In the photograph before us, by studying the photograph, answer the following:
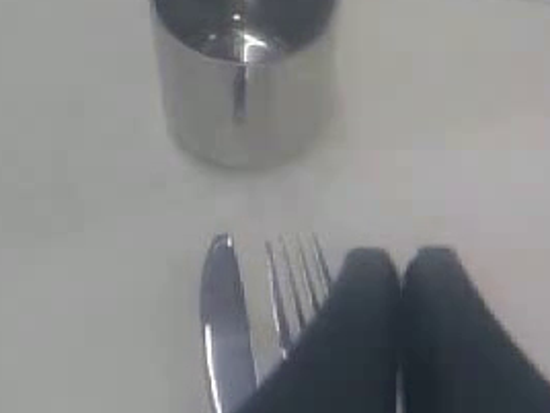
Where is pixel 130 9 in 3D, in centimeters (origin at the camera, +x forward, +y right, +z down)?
(44.1, -6.2, -8.5)

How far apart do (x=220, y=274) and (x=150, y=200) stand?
0.042 m

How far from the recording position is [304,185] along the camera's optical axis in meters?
0.403

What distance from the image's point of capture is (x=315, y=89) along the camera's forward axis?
14.48 inches

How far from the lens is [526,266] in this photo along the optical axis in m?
0.388

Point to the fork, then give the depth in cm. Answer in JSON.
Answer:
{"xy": [294, 288], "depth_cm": 38.0}

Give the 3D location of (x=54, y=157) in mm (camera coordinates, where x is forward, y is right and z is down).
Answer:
(407, -84, -20)

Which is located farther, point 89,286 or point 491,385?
point 89,286

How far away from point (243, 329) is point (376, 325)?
0.279 meters

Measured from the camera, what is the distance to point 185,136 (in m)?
0.392

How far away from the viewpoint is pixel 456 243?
0.392 metres

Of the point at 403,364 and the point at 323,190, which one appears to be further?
the point at 323,190

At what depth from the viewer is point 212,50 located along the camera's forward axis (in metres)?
0.400

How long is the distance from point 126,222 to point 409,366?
0.312 m

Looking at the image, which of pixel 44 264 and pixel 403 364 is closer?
pixel 403 364

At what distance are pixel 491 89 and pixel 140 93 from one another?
0.147 m

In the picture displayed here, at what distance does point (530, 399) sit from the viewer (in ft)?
0.266

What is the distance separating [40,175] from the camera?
40.3 centimetres
